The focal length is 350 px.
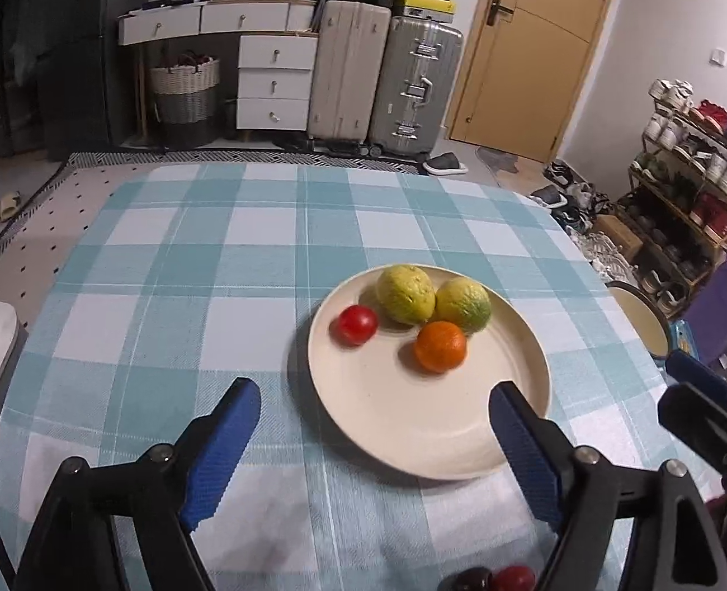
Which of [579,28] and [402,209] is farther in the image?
[579,28]

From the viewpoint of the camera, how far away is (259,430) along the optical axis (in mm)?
242

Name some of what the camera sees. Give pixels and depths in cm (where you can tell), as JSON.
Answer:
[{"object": "cream plate", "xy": [440, 432], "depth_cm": 25.9}, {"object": "red tomato", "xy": [357, 324], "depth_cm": 29.3}, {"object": "dark plum", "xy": [472, 583]}, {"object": "red fruit", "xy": [513, 584]}]

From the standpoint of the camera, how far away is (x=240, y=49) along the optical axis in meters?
1.238

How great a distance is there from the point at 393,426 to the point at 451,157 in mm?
1749

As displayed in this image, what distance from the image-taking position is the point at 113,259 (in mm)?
325

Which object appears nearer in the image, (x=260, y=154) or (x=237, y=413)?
(x=237, y=413)

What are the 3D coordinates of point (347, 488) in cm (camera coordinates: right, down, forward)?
(-1.3, 14.0, 22.2)

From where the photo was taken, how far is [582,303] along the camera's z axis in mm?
414

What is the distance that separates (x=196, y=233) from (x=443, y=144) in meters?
2.192

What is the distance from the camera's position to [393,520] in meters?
0.208

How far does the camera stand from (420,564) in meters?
0.185

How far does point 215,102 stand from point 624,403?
199.4 cm

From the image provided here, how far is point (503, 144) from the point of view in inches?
94.29

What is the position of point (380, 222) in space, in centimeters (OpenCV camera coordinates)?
(2.3, -9.8, 45.7)

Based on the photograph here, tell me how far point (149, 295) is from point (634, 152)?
8.947ft

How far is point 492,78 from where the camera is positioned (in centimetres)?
198.8
